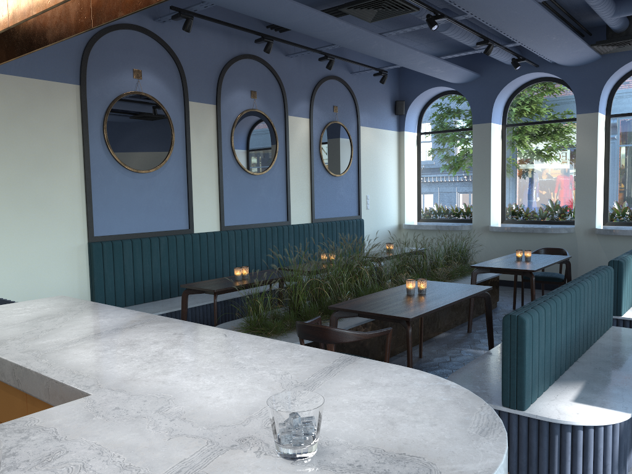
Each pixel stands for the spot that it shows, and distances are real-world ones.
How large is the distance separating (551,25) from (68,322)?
19.8ft

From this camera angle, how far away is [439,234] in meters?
9.69

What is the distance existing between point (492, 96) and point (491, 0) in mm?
3912

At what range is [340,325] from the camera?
463 centimetres

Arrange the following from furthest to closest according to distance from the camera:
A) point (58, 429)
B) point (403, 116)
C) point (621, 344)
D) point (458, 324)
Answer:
1. point (403, 116)
2. point (458, 324)
3. point (621, 344)
4. point (58, 429)

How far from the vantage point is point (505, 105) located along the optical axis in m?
9.27

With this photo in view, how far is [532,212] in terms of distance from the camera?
30.0ft

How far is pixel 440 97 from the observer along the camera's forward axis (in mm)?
10012

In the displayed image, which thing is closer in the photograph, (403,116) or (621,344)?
(621,344)

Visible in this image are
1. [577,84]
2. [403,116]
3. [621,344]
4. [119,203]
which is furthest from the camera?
[403,116]

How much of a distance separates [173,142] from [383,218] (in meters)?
4.60

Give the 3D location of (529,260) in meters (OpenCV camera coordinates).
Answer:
(2.50, 0.27, 6.39)

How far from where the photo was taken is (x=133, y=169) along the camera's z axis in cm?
576

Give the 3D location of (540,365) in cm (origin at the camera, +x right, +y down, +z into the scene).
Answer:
(122, 70, 299)

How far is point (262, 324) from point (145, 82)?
3088 mm

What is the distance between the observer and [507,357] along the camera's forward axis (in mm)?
2849

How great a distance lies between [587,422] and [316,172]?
598 cm

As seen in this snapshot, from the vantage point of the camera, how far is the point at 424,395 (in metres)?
1.33

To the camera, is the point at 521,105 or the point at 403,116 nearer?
the point at 521,105

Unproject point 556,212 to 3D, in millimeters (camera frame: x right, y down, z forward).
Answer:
(3908, -396, 8898)

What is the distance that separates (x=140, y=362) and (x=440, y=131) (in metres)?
9.16

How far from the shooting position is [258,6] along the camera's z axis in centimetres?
525

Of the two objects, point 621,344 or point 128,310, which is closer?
point 128,310
